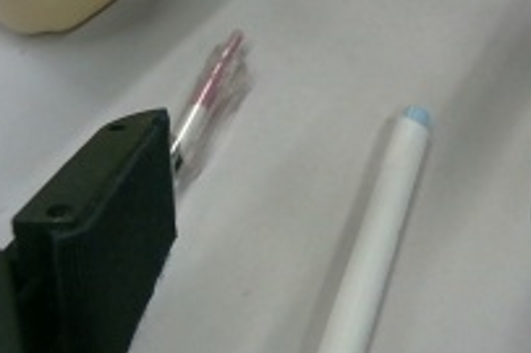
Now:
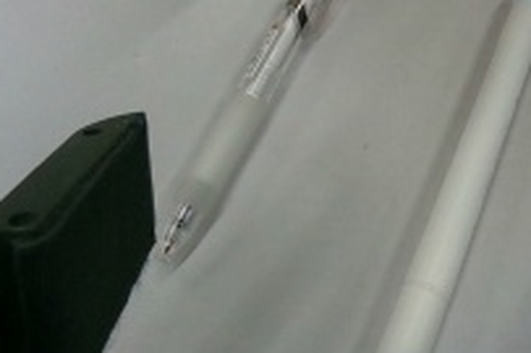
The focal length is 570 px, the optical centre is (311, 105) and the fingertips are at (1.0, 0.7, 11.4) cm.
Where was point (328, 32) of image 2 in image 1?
[208, 167]
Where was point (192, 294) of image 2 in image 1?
out of view
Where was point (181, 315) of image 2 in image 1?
out of view
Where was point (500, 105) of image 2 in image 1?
[387, 228]
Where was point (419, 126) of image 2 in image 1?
[303, 263]
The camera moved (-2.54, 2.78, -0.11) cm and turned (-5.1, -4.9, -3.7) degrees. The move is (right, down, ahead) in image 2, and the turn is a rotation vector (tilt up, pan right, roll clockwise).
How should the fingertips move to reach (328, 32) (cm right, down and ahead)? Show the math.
In image 1: (208, 167)
Lens distortion: small
Without the rotation = (208, 167) rotated by (5.1, 4.9, 3.7) degrees = (256, 111)
Parallax in y = 111 − 32 = 79 px
Pixels from centre = 111 − 105 = 6 px
Depth = (focal length × move down − pixels from centre × move ahead) / parallax = (570 × 2.78 − 6 × (-0.11)) / 79 = (1584.6 − (-0.66)) / 79 = 1585.26 / 79 = 20.1 cm
Right of the camera = (x − centre x) × depth / focal length = (328 − 311) × 20.1 / 570 = 0.6 cm
Down from the camera = (y − centre y) × depth / focal length = (32 − 105) × 20.1 / 570 = -2.6 cm
From the fingertips = (right, down, depth) − fingertips = (0.6, -2.6, 20.1) − (1.0, 0.7, 11.4) = (-0.4, -3.3, 8.7) cm
Would closing now pinch that exact spot? no
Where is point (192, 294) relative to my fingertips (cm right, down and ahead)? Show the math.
In image 1: out of view, so can't triangulate
Depth by eye ≈ 15.7 cm
Right of the camera = (x − centre x) × depth / focal length = (192 − 311) × 15.7 / 570 = -3.3 cm
Down from the camera = (y − centre y) × depth / focal length = (294 − 105) × 15.7 / 570 = 5.2 cm
From the fingertips = (right, down, depth) − fingertips = (-3.3, 5.2, 15.7) − (1.0, 0.7, 11.4) = (-4.3, 4.5, 4.3) cm
Would closing now pinch that exact spot? no
